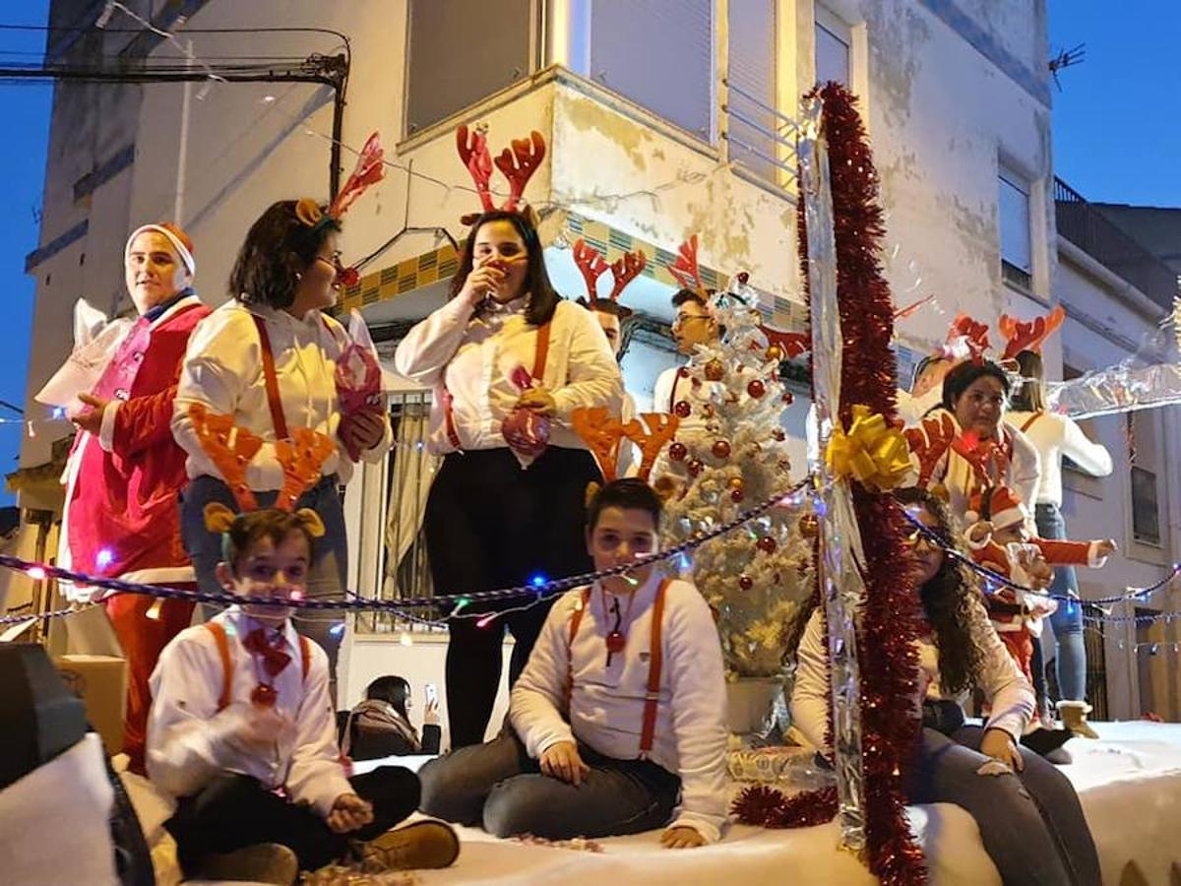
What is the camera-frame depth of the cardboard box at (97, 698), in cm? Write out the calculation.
Edge pixels: (60, 655), (119, 753)
Actual size parallel to the image plane ≈ 24.9 cm
Size in pixels = sqrt((119 - 60)^2 + (753 - 655)^2) = 114 px
Focal length ≈ 1140 px
Distance from the camera = focal length * actual size / size in pixels = 1140 * 24.9 / 114 = 249.0 cm
